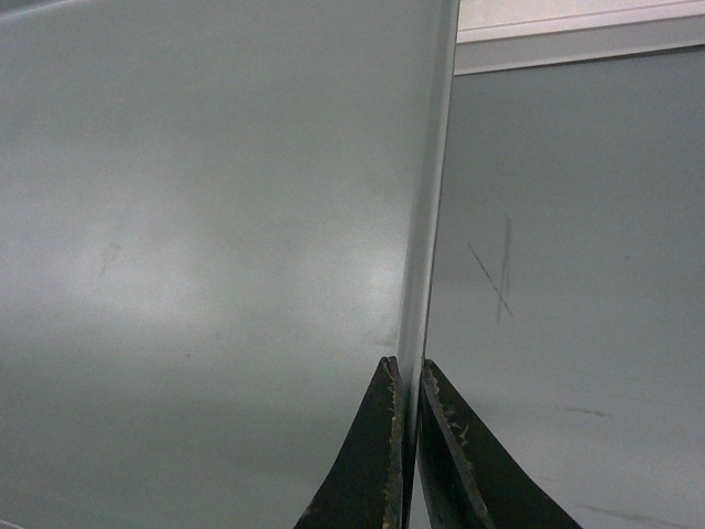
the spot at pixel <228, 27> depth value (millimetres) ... 171
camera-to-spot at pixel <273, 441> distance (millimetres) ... 110
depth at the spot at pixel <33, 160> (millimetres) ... 182
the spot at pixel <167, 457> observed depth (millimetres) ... 117
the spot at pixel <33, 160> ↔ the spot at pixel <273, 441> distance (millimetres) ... 161
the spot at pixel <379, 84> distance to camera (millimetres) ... 137
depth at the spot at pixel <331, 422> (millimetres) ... 106
